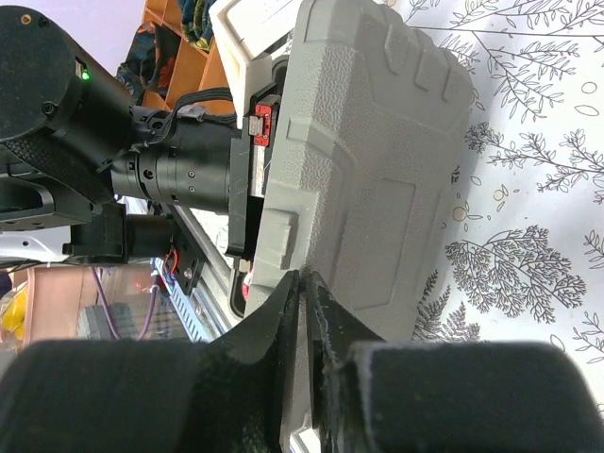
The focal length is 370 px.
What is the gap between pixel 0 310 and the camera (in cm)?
81.1

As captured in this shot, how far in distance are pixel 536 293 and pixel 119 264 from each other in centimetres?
46.6

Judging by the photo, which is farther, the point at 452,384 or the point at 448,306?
the point at 448,306

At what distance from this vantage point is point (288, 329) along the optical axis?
0.084 metres

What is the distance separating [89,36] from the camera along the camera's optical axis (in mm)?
601

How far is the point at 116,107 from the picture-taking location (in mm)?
169

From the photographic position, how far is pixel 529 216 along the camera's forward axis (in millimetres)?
202

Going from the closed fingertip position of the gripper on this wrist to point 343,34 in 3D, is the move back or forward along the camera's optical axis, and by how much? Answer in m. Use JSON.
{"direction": "back", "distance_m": 0.022}

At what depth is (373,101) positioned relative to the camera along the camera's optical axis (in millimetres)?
144

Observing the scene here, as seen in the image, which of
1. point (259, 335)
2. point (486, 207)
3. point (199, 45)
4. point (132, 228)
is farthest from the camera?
point (132, 228)

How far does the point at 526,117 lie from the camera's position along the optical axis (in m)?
0.205

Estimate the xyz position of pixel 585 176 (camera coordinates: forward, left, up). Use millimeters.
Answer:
(184, -141, 27)

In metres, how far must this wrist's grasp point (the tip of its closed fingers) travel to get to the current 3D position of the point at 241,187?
0.067

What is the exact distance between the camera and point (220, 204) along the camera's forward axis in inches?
8.20

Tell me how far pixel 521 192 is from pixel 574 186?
25 mm

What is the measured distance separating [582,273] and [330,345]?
0.175 meters

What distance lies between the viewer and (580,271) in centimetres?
18.4

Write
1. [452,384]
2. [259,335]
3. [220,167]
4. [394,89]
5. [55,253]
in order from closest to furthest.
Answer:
[452,384] < [259,335] < [394,89] < [220,167] < [55,253]

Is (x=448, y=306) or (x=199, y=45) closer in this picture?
(x=448, y=306)

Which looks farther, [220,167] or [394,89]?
[220,167]

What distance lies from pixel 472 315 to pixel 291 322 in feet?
0.569

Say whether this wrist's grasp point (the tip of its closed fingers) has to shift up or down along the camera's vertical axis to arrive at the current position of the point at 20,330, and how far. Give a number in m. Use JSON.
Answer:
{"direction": "down", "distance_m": 0.209}

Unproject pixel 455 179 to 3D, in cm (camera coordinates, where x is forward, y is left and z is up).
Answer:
(23.4, -9.5, 3.3)

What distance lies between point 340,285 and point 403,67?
0.096 m

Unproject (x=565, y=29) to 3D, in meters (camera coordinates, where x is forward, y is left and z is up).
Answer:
(0.192, -0.137, 0.106)

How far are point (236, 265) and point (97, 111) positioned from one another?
0.104 metres

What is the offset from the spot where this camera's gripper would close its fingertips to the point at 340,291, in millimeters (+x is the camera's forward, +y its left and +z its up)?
(20, -17, -9)
